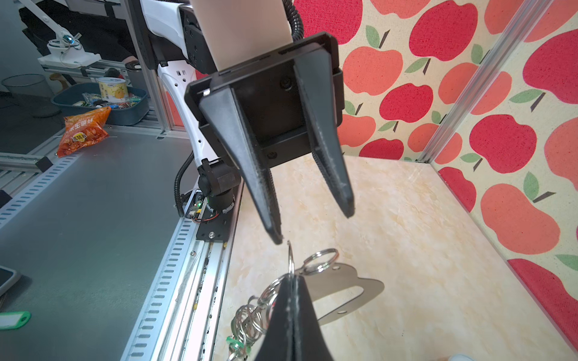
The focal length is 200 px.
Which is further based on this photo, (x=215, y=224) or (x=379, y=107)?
(x=379, y=107)

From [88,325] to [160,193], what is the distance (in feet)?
0.886

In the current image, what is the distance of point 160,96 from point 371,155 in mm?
798

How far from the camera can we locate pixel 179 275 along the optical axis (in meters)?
0.401

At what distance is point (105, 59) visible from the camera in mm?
1016

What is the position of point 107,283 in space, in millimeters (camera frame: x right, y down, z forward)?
(-340, 194, 373)

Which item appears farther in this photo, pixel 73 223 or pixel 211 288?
pixel 73 223

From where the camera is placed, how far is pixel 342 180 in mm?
84

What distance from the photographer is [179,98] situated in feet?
1.285

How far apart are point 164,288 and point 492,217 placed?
872mm

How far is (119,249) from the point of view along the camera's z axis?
417mm

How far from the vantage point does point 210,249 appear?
0.448 meters

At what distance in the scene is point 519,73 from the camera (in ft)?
1.858

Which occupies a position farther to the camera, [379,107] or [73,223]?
[379,107]

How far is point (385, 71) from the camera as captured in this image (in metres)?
0.640

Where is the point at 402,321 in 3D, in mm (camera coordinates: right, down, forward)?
(219, 278, 399)

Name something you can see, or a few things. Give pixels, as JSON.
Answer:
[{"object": "keyring", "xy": [346, 274]}]

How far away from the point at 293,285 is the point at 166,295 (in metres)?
0.409
